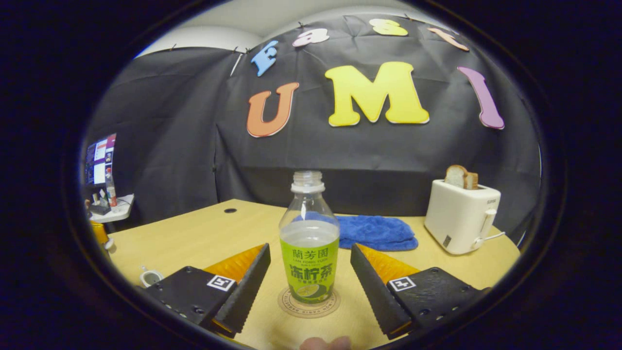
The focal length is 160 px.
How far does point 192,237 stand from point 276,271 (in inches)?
10.77

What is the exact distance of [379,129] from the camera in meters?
0.475

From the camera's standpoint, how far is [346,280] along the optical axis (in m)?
0.220

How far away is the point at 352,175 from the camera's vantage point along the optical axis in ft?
1.799

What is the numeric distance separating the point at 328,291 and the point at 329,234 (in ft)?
0.321

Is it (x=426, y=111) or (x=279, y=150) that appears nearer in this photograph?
(x=426, y=111)

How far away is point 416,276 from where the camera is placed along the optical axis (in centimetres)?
6.6

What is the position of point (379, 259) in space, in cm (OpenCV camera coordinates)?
(5.8, 6.4, 11.0)

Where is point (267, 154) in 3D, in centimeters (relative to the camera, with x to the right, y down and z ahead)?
(-18.9, -18.5, 70.5)

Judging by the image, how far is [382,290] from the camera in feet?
0.215

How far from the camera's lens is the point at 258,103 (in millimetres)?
701

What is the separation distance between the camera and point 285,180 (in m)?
0.687

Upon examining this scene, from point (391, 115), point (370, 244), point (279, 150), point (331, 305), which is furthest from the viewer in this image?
point (279, 150)

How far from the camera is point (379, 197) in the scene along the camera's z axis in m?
0.526

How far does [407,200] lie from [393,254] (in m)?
0.282

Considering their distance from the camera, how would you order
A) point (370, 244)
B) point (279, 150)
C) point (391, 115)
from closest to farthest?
point (370, 244), point (391, 115), point (279, 150)

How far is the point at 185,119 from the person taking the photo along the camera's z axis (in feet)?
2.160

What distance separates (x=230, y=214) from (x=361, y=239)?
1.532 feet

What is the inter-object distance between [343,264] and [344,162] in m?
0.394

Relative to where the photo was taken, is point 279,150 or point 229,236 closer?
point 229,236

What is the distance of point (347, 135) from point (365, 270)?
53.1cm

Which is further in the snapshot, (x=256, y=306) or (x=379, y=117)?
(x=379, y=117)

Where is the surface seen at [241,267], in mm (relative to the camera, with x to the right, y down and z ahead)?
(-49, 64, 97)
